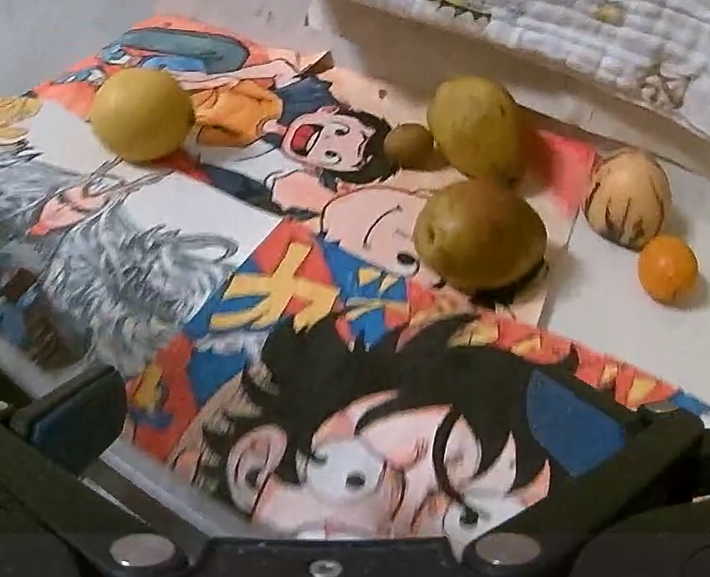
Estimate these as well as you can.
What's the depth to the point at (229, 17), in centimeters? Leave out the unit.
44.8
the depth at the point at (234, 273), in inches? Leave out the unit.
11.5
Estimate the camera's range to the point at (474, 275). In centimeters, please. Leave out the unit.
27.9
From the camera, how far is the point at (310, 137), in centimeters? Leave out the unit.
38.4
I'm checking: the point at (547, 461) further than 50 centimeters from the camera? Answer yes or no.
no
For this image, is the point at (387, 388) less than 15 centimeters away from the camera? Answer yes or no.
no
